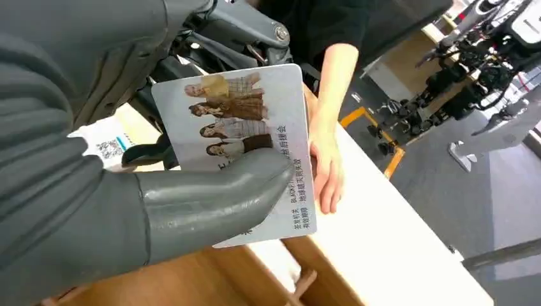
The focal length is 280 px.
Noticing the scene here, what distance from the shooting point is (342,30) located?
61.0 cm

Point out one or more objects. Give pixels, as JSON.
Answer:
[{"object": "card", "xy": [256, 115]}]
